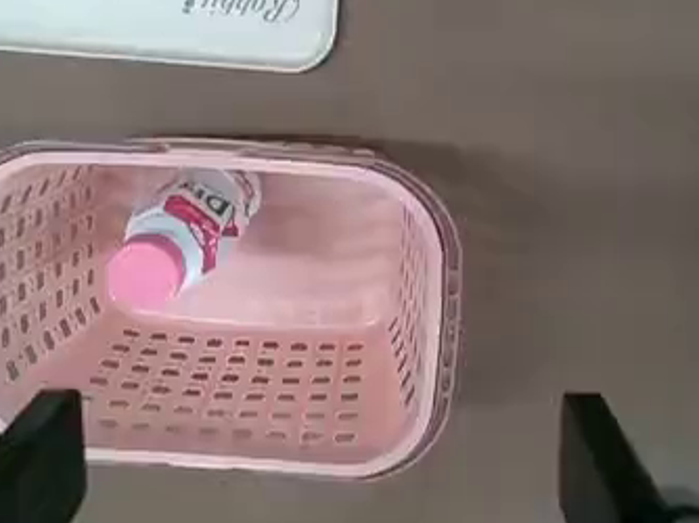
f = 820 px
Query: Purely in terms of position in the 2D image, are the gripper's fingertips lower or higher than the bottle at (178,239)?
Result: lower
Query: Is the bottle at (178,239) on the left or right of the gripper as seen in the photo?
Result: left
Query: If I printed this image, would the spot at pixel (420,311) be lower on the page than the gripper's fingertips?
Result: no
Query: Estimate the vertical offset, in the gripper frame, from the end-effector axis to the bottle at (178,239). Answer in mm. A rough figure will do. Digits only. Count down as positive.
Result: 42
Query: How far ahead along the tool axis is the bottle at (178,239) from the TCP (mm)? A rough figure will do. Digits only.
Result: 293
